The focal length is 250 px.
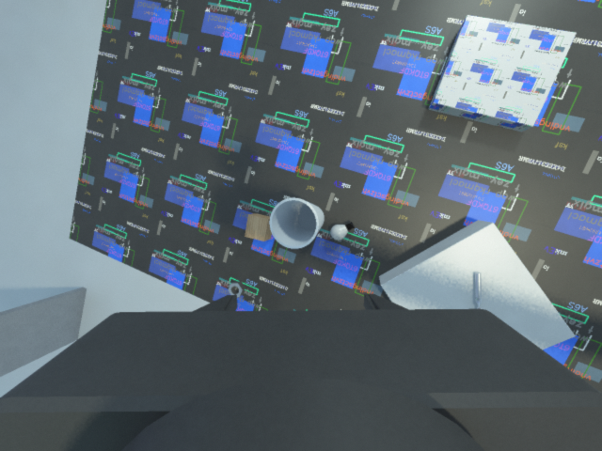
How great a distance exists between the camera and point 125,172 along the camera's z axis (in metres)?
0.524

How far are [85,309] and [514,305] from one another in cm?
218.7

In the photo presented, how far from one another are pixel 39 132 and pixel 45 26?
61.5cm

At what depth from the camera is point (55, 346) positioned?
1.561 m

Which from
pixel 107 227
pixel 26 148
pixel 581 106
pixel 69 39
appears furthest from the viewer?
pixel 26 148

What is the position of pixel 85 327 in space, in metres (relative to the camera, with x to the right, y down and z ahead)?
(-1.417, 0.670, 1.671)

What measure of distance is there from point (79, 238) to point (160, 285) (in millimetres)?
1026

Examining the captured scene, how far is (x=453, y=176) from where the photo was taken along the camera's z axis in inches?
14.92

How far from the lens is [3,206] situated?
1754 mm

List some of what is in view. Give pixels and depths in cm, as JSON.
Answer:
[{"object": "nut", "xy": [240, 287], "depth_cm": 46.9}, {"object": "box", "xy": [455, 283], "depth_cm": 34.8}, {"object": "bulb", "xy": [340, 230], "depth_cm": 40.4}, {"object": "block", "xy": [258, 227], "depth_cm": 43.0}, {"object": "cup", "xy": [295, 223], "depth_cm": 42.3}]

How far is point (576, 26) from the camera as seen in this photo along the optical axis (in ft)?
1.079

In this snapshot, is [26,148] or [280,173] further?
[26,148]

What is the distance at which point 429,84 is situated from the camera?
14.79 inches

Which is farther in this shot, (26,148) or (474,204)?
(26,148)

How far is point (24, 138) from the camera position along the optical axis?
1.645 m

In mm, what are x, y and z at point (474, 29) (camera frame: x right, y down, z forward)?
(227, -257, 333)

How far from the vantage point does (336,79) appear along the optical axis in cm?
40.7

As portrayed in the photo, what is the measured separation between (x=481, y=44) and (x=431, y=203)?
0.214 meters
